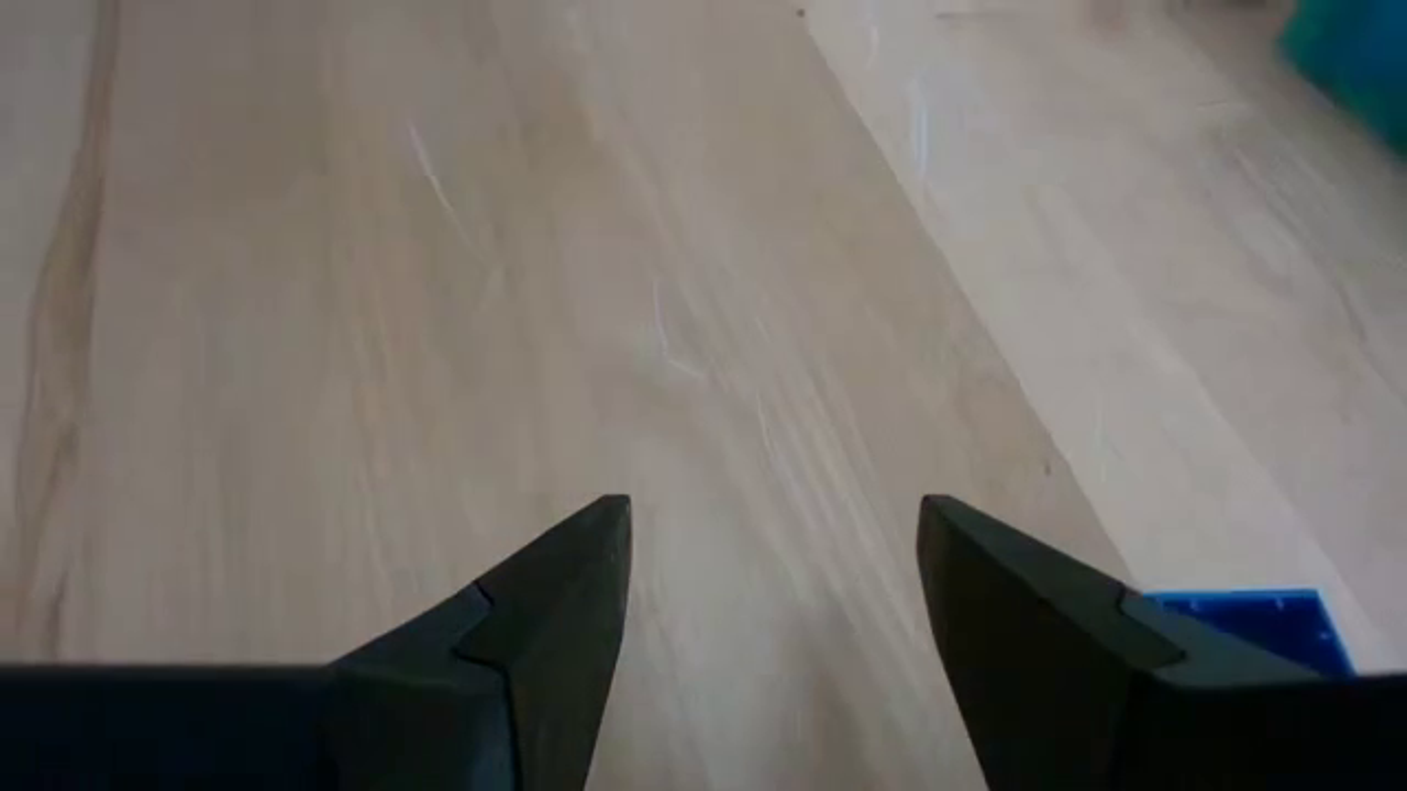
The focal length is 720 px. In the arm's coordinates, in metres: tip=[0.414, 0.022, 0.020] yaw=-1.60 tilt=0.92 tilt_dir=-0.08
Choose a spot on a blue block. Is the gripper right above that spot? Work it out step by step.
Blue block: pixel (1243, 616)
Going straight down, the gripper lands at: (755, 576)
Gap right in the image ≈ 0.080 m
Gap up in the image ≈ -0.011 m
Image right, in the arm's axes = (cos(yaw), sin(yaw)) = (cos(-1.60), sin(-1.60)) = (-0.029, -1.000)
Image up, in the arm's axes = (-sin(yaw), cos(yaw)) = (1.000, -0.029)
Move = gap right × image right + gap up × image up = 0.080 × (-0.029, -1.000) + (-0.011) × (1.000, -0.029) = (-0.013, -0.080) m
Target = tip + move = (0.414, 0.022) + (-0.013, -0.080) = (0.401, -0.058) m
Length of the move = √((-0.013)² + (-0.080)²) = 0.081 m
Lined up (within 0.02 m)? 0.081 ≥ 0.02, so no
